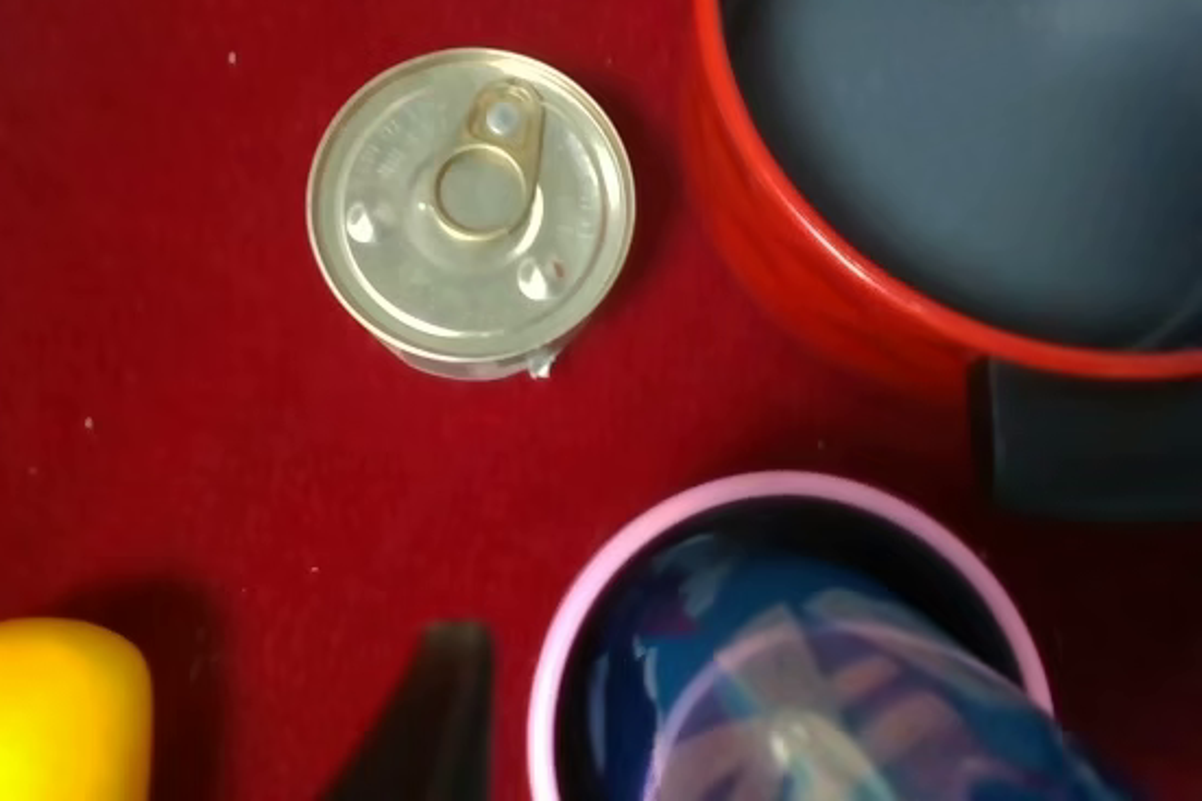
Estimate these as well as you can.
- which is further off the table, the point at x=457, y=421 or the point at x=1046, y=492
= point at x=1046, y=492
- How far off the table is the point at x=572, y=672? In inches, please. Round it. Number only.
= 2
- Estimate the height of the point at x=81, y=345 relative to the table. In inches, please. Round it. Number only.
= 0
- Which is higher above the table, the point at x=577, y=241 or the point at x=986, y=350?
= point at x=986, y=350
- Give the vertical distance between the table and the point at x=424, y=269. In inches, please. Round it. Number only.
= 1
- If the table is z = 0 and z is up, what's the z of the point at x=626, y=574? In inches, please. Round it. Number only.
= 2
